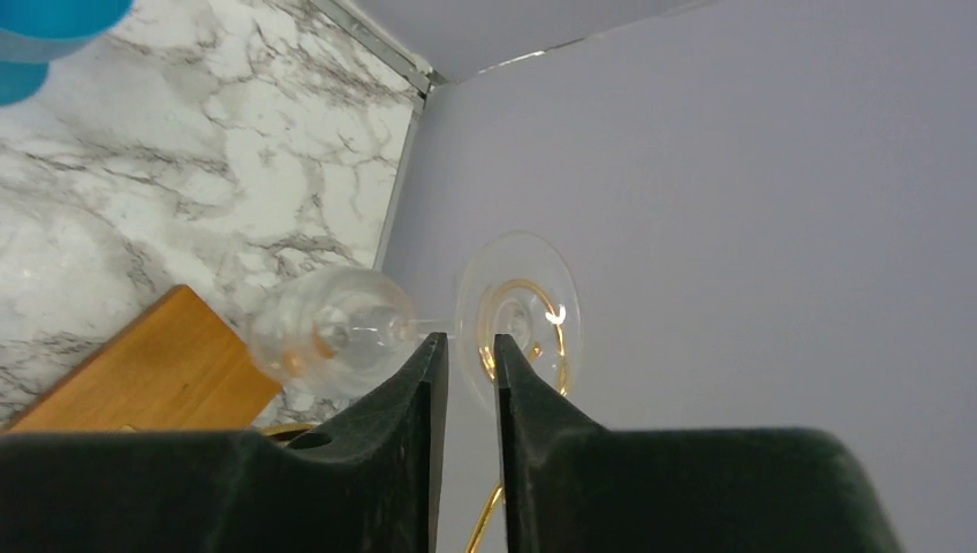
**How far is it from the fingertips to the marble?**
0.363 m

